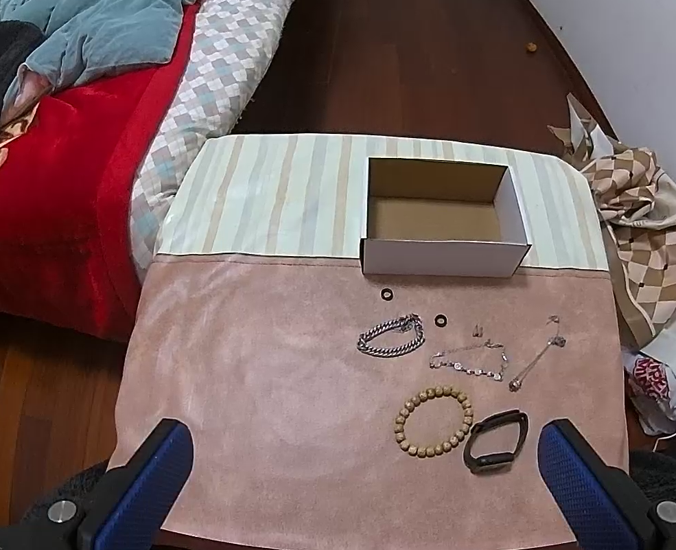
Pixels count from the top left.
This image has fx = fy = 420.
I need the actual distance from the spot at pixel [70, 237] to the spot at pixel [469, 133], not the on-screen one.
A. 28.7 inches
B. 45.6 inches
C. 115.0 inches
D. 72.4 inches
B.
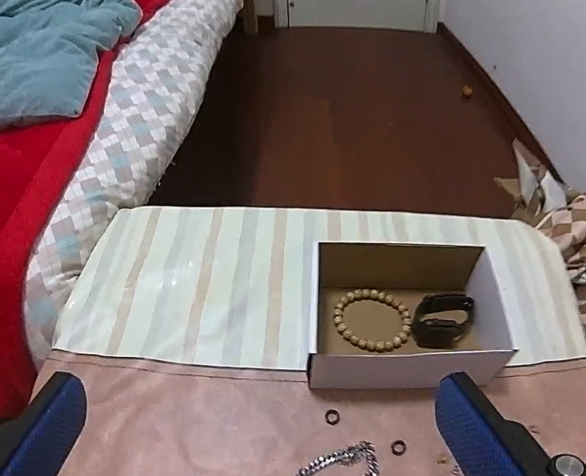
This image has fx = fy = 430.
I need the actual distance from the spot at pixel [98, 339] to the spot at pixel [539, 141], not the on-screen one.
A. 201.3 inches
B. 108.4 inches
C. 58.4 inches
C.
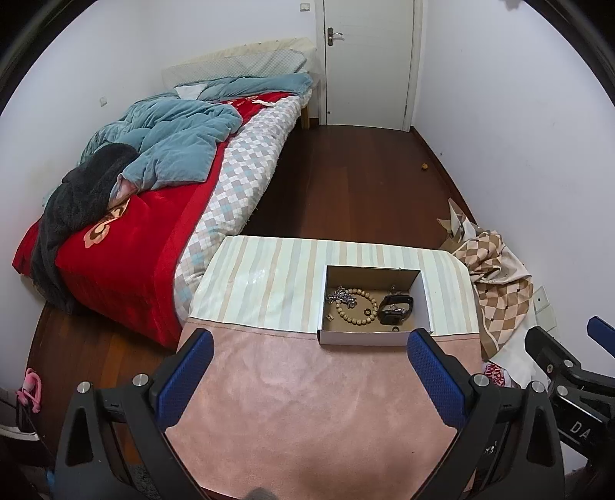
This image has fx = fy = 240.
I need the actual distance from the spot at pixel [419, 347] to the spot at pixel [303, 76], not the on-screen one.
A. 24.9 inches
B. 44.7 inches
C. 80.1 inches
C.
